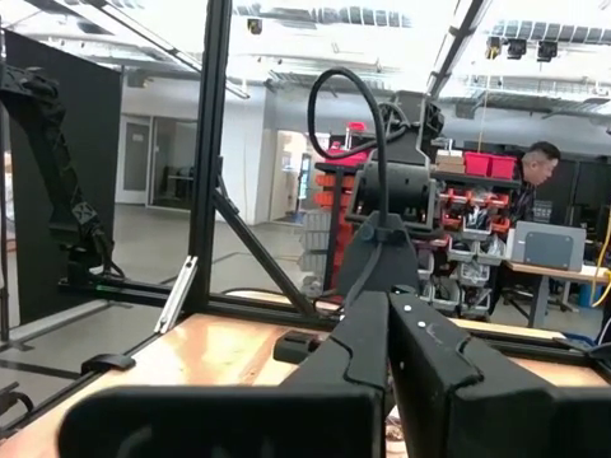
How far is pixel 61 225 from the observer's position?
739 mm

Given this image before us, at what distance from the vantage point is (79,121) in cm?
272.7

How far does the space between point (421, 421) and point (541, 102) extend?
5221mm

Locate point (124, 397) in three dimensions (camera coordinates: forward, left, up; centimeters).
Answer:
(3.4, 1.5, -1.4)

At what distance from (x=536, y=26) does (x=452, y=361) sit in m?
4.332

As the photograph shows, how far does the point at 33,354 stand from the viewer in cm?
241.8

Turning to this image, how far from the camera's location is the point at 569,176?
350.8 centimetres

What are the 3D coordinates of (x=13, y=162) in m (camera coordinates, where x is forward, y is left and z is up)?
(2.329, 1.550, 0.356)

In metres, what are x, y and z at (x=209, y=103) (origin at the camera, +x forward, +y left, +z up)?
(0.731, 0.165, 0.218)

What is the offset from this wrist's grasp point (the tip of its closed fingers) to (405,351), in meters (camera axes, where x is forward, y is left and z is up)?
(-0.030, 0.002, -0.005)

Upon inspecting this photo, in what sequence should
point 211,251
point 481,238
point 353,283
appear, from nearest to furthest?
point 353,283, point 211,251, point 481,238

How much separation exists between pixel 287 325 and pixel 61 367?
208.6cm

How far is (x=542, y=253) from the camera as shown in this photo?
7.217ft

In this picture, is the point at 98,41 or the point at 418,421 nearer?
the point at 418,421

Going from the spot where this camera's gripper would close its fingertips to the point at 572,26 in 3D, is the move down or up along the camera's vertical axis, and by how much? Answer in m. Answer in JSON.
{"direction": "up", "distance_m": 1.802}

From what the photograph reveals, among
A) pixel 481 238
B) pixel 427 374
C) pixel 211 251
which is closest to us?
pixel 427 374

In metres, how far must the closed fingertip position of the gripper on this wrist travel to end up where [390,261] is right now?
0.205

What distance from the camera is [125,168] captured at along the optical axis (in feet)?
16.712

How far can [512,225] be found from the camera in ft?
7.854

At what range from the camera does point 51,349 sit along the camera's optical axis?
2.485m

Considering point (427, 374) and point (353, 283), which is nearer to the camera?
point (427, 374)

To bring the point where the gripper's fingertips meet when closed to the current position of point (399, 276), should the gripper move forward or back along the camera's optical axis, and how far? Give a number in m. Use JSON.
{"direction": "forward", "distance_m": 0.198}

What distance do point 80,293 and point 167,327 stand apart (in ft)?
0.764

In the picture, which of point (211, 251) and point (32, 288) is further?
point (32, 288)

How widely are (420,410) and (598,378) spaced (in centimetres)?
76.1

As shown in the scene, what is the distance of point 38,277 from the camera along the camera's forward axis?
2.549m

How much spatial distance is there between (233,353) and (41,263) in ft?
7.891
